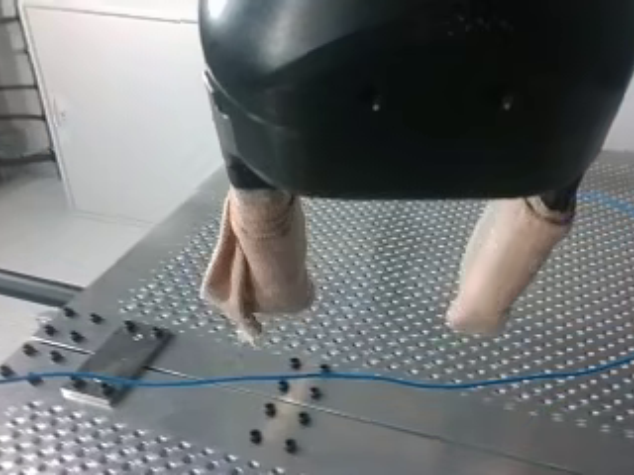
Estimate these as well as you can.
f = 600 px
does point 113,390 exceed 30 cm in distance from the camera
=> yep
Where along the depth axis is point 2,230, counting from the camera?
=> 204.1 cm
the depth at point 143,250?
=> 73.2 cm
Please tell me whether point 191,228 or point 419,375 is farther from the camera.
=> point 191,228
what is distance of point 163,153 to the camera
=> 186.8 cm
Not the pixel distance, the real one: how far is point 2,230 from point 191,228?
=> 152.8 cm
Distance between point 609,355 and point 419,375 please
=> 19.4 cm
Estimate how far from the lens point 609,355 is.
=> 57.3 cm
